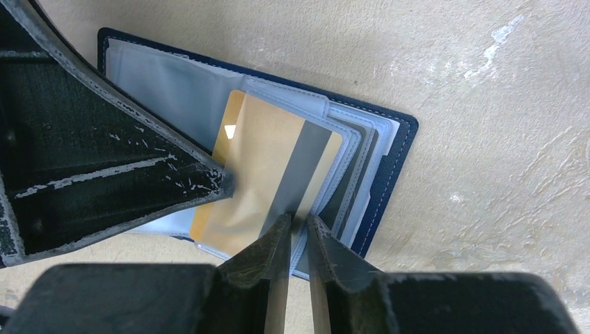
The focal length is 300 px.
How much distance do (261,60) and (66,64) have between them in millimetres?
78

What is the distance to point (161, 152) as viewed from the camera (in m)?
0.121

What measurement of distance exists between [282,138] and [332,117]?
2.6 cm

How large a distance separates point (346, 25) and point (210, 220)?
11.6cm

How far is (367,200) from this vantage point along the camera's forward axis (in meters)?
0.153

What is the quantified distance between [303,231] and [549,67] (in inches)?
5.18

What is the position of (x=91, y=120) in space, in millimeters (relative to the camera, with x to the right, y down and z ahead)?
(-72, -18, 103)

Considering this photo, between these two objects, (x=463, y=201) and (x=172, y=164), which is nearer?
(x=172, y=164)

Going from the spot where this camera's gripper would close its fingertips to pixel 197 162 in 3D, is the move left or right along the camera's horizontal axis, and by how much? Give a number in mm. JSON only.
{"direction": "left", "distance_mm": 43}

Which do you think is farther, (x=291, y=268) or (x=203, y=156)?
(x=291, y=268)

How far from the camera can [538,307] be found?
1.20 inches

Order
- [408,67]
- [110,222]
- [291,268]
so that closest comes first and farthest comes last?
[110,222]
[408,67]
[291,268]

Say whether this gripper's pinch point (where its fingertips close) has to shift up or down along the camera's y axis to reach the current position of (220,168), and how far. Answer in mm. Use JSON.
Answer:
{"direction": "up", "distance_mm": 27}

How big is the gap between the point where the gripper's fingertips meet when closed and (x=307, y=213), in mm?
8

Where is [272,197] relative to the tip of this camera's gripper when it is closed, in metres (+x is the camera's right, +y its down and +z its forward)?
(-0.012, -0.013, 0.002)

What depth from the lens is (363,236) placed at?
0.526 ft

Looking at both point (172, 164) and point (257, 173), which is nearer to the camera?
point (172, 164)

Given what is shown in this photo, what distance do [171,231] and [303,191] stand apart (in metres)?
0.083

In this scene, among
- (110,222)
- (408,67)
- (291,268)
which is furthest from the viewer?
(291,268)

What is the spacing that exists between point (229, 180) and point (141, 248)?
0.091 metres

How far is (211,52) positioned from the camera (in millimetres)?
147

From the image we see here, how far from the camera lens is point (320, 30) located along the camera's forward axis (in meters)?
0.137

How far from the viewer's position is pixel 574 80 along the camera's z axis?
0.126m

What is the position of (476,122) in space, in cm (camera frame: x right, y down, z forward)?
(8.0, -2.3, 13.7)

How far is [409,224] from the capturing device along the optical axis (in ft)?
0.515

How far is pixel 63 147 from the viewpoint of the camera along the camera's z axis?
3.96 inches

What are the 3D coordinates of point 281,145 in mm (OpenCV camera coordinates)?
(-9, -12, 142)
